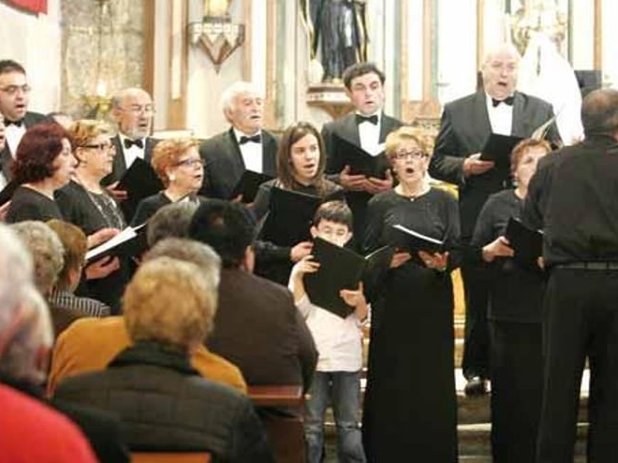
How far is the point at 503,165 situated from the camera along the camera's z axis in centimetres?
1065

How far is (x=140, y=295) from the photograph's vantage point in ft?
17.7

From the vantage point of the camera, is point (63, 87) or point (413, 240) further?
point (63, 87)

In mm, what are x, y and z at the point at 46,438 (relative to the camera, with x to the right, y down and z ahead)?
(-329, 260, 3142)

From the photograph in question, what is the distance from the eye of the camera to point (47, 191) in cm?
883

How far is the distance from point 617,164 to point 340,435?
1.77 meters

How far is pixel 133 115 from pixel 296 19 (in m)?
7.17

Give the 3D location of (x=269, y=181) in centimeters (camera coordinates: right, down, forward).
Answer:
(-16, -20, 1029)

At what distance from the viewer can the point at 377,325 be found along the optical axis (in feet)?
32.7

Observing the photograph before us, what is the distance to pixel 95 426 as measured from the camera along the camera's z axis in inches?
181

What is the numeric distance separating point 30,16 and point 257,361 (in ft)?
32.0

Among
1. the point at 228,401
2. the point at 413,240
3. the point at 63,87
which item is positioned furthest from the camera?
the point at 63,87

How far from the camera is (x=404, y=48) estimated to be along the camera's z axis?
1914 cm

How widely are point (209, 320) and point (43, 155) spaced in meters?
3.39

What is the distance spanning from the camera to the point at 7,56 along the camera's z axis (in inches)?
595

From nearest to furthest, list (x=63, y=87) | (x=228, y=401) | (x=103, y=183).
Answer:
1. (x=228, y=401)
2. (x=103, y=183)
3. (x=63, y=87)

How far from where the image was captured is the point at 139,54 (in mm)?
18565

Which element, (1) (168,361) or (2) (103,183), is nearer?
(1) (168,361)

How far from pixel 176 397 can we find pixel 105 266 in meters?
3.47

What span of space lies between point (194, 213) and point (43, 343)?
350cm

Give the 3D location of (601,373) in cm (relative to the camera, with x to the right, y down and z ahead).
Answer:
(102, 49, 868)

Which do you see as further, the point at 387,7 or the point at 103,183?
the point at 387,7

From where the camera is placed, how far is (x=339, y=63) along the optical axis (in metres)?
18.2
